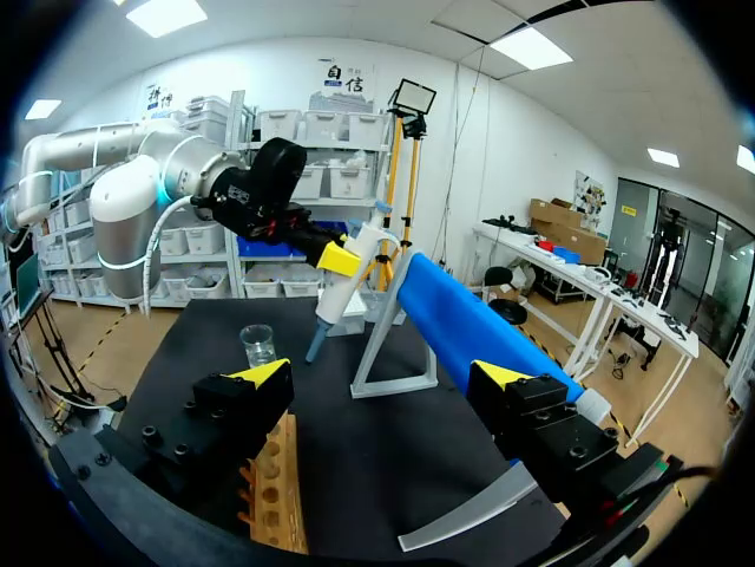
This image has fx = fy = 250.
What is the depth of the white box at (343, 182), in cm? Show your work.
True size ≈ 25.6 cm
Endpoints: (330, 182), (367, 182)
Apparent size = 367 - 330 = 37 px
Depth = focal length * true size / apparent size = 250 * 25.6 / 37 = 173.0 cm
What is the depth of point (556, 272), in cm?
145.9
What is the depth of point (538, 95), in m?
2.071
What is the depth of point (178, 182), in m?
0.205
